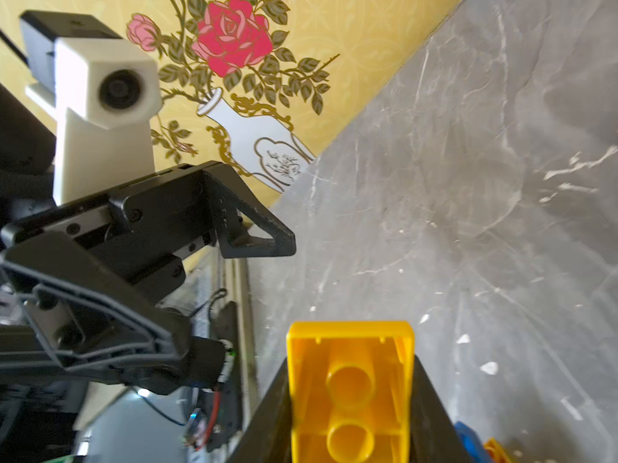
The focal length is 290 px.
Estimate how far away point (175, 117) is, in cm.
55.6
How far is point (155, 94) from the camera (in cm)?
14.1
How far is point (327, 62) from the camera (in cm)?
56.4
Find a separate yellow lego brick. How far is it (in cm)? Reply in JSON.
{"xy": [372, 392], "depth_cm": 7.4}
